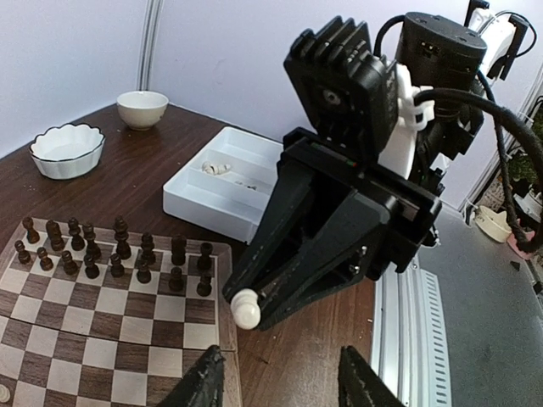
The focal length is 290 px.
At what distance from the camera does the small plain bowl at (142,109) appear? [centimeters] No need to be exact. 51
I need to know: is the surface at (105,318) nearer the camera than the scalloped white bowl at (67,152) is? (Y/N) Y
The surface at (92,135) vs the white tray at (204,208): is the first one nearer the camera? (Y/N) N
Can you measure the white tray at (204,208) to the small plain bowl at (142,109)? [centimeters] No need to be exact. 30
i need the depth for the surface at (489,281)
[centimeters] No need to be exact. 49
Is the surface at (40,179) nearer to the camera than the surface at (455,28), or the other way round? surface at (455,28)
